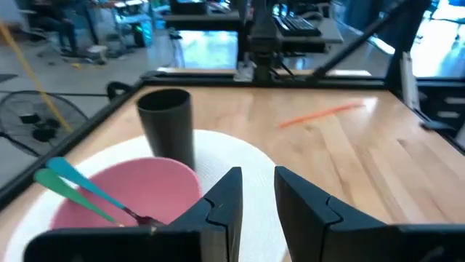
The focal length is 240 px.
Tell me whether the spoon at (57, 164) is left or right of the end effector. Left
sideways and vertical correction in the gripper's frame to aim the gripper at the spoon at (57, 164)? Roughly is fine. Left 21 centimeters, down 7 centimeters
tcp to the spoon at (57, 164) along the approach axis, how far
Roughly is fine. Approximately 14 centimeters
